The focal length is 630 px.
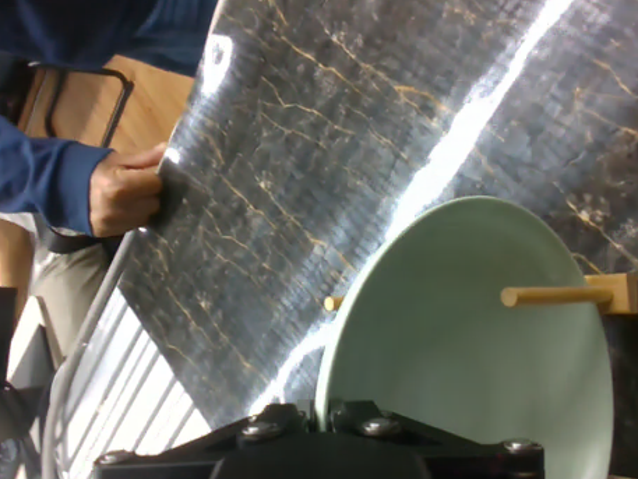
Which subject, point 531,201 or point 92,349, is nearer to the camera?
point 531,201

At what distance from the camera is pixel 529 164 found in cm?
41.3

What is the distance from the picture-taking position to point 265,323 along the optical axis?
585mm

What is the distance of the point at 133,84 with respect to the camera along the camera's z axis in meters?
2.286

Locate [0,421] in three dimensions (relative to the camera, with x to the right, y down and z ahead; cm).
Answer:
(-49.8, 28.4, 100.3)

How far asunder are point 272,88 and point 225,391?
0.296m

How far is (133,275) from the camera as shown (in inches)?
29.09

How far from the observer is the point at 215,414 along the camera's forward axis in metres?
0.633

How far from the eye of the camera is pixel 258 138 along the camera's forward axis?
0.592 meters

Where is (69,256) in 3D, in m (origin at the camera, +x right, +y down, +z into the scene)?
(-0.580, 0.039, 1.479)

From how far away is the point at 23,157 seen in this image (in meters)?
0.653

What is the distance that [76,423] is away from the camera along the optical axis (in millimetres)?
826

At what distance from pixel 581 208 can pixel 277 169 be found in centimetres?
27.7

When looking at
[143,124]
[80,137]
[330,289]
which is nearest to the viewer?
[330,289]

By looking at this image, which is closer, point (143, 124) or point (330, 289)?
point (330, 289)

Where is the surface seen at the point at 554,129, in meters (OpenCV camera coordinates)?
(0.151, -0.071, 0.402)

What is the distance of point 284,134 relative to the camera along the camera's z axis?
1.871 feet

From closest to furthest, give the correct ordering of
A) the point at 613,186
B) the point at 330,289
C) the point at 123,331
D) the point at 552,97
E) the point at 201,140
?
the point at 613,186, the point at 552,97, the point at 330,289, the point at 201,140, the point at 123,331

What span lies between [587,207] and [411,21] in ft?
0.643

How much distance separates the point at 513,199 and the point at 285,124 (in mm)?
232

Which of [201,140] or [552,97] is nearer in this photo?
[552,97]

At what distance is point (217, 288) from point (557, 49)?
38.5 centimetres

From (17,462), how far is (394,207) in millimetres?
932
